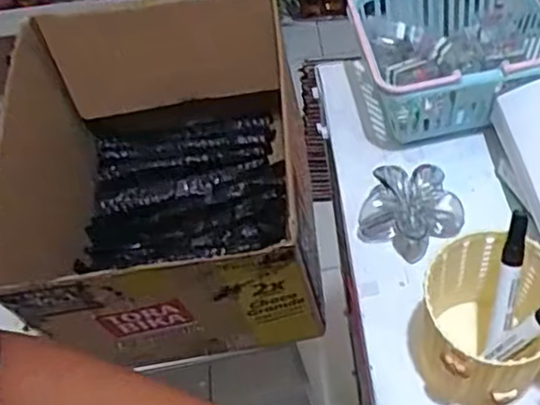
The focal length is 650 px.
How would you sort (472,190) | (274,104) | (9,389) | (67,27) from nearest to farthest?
(9,389) → (472,190) → (67,27) → (274,104)

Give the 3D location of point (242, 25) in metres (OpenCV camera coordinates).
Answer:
(-0.030, -0.233, 0.888)

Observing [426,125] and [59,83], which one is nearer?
[426,125]

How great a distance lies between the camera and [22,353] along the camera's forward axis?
44.6 cm

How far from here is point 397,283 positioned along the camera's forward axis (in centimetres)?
47.3

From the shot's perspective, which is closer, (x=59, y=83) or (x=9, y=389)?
(x=9, y=389)

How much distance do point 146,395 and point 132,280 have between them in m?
0.279

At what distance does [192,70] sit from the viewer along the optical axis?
0.927 meters

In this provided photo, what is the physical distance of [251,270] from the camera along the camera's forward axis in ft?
2.270

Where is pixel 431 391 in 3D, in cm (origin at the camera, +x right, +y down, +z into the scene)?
(10.7, 12.6, 41.9)

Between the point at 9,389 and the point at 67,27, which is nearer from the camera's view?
the point at 9,389

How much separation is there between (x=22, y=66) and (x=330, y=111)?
0.479 m

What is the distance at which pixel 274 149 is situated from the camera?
102.2 centimetres

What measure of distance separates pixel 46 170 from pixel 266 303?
1.223 ft

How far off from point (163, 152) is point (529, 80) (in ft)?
2.101

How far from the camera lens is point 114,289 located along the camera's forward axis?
2.297ft

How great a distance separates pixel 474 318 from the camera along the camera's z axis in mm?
455

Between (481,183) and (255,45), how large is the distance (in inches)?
19.05

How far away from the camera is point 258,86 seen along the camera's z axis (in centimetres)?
95.1

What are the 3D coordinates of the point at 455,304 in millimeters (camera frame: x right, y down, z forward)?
(134, 74, 453)

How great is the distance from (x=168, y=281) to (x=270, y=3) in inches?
15.68

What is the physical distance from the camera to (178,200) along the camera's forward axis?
0.970 meters

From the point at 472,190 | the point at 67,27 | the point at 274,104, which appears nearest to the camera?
the point at 472,190
